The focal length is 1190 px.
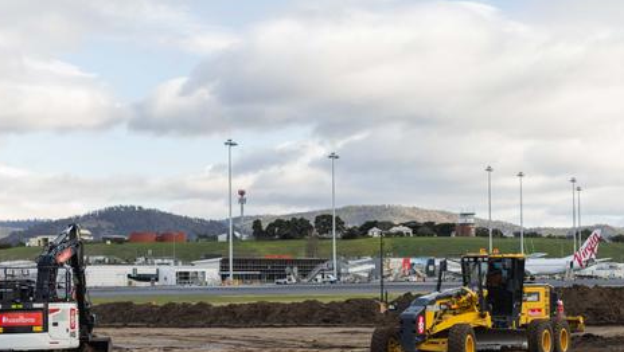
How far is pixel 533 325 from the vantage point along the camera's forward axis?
32.1m

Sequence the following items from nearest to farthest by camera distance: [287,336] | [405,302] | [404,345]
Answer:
[404,345]
[287,336]
[405,302]

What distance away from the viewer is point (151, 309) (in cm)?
6714

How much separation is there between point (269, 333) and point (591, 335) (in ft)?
49.7

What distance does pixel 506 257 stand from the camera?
106 ft

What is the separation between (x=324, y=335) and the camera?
51027 millimetres

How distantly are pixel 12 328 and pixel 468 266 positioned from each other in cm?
1208

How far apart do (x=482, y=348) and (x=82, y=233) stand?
11.4 meters

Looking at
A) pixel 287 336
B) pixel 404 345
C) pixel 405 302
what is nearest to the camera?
pixel 404 345

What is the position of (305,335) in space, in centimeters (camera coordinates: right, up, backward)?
(-26, -687, -5150)

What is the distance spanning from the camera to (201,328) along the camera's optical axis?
196ft

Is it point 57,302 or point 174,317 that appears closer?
point 57,302

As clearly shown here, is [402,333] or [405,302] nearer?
[402,333]

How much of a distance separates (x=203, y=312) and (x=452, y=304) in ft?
114

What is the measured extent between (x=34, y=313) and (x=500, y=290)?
12353 millimetres

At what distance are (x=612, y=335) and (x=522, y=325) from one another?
50.4ft

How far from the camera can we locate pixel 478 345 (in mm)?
32213

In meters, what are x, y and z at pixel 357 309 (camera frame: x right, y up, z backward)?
(2.33, -6.91, -61.57)

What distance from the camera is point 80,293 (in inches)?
1262

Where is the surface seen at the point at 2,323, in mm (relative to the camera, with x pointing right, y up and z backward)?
(-7766, -3689, -30256)

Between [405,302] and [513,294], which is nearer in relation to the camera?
[513,294]

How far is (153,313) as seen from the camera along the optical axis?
6639 centimetres

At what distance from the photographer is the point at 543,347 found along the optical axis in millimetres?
32270
